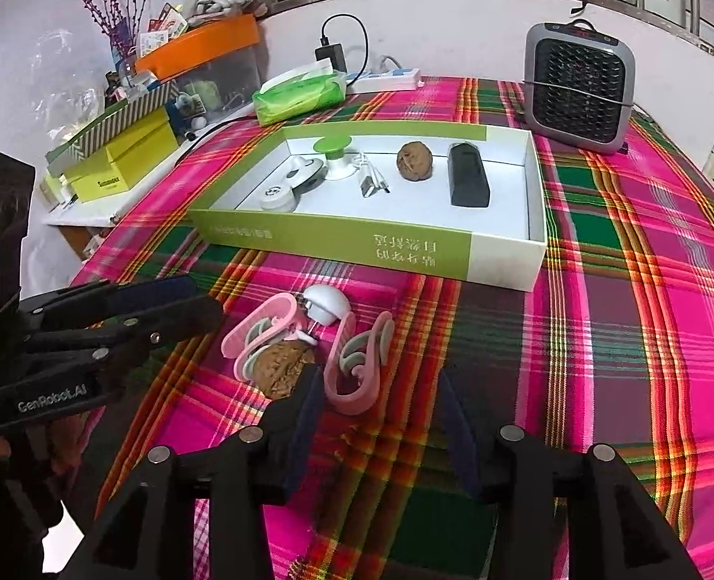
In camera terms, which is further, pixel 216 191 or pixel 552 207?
pixel 216 191

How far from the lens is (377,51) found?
1.665 ft

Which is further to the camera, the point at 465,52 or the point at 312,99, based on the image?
the point at 465,52

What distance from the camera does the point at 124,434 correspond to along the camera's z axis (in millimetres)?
141

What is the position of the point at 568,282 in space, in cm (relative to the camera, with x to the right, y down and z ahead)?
(12.1, -0.5, 15.5)

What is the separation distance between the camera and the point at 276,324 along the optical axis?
153mm

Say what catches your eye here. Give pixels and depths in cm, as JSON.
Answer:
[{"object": "green tissue pack", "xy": [299, 92], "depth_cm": 40.5}, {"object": "walnut", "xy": [415, 162], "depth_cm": 22.4}, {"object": "grey heater", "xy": [578, 89], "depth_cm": 20.6}, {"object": "power strip", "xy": [385, 79], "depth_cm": 43.4}, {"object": "green-and-white tray", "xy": [328, 243], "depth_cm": 18.4}, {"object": "black block", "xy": [468, 180], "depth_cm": 19.9}]

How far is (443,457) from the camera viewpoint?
113 millimetres

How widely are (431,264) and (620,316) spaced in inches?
4.50

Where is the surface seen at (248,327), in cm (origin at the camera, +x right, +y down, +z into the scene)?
(-5.6, 1.9, 15.9)

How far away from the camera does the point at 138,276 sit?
24.1 centimetres

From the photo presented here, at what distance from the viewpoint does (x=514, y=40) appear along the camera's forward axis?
15.33 inches

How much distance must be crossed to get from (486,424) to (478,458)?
0.51 inches

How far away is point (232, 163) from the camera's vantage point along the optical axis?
13.84 inches

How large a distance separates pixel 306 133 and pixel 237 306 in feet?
0.641

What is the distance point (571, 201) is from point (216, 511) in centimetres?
27.0

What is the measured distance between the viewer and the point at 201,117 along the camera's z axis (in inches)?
21.46

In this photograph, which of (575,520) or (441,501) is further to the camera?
(441,501)
